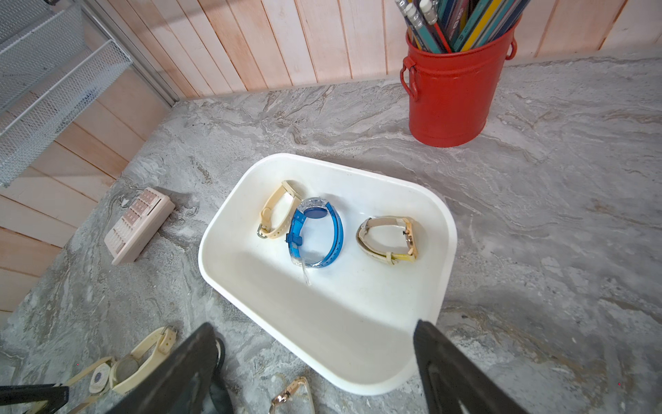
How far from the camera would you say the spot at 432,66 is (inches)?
9.0 inches
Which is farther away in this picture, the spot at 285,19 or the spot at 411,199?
The spot at 285,19
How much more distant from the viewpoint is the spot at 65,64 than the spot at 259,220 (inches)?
6.5 inches
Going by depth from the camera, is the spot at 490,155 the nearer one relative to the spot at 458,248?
No
